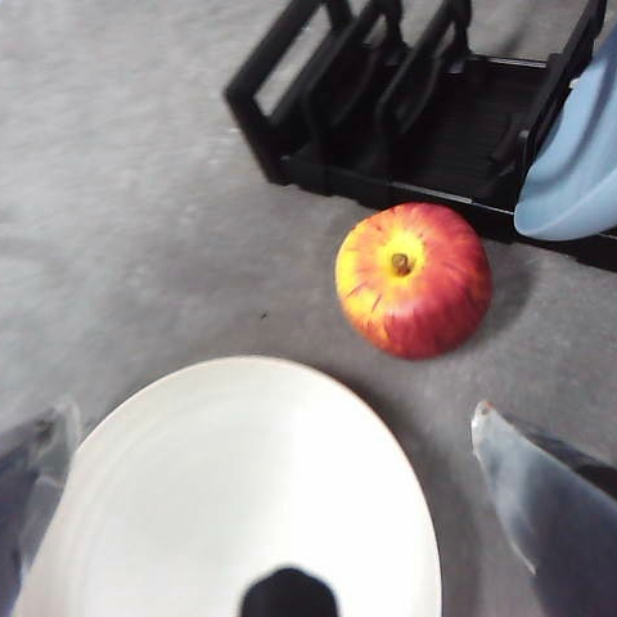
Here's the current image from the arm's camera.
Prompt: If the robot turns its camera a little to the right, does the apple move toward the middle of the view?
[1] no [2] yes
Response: [2] yes

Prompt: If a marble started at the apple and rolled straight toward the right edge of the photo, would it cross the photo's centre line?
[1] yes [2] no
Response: [2] no

